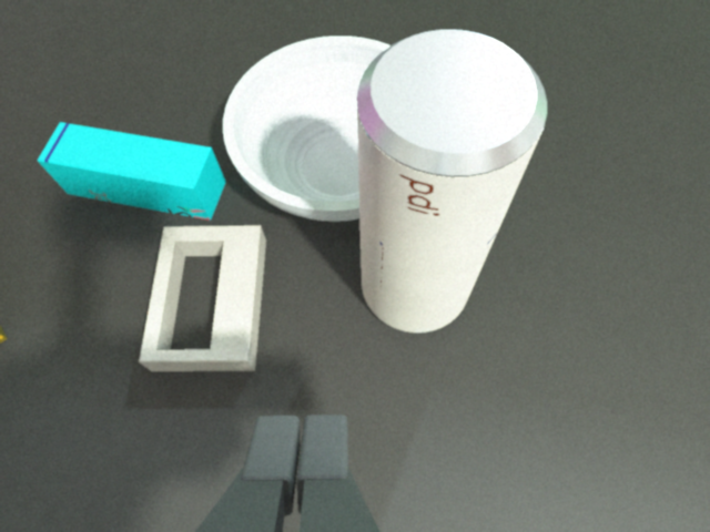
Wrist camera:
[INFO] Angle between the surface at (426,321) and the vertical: 0°
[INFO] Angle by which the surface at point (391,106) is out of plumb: 90°
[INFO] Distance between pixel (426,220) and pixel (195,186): 14 cm
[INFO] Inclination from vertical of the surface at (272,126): 43°
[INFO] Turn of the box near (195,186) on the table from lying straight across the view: 13°
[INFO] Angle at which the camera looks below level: 64°
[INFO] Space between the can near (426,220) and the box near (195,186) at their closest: 9 cm
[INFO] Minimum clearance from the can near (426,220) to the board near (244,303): 5 cm
